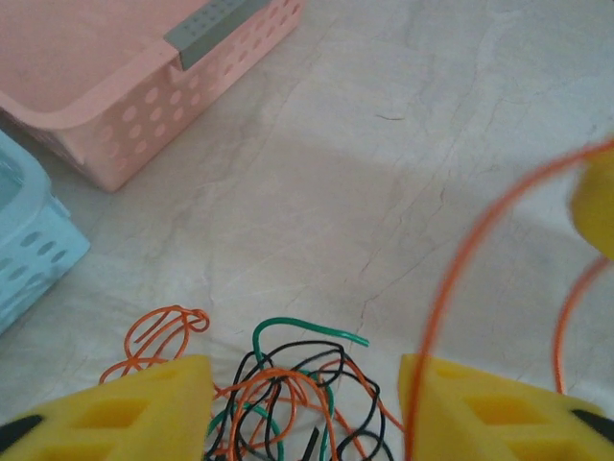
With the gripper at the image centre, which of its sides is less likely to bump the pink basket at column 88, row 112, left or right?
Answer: right
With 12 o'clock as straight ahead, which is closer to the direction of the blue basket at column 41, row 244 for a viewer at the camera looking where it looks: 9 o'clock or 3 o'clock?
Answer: 9 o'clock
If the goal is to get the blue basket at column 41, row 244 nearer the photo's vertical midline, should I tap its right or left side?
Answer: left
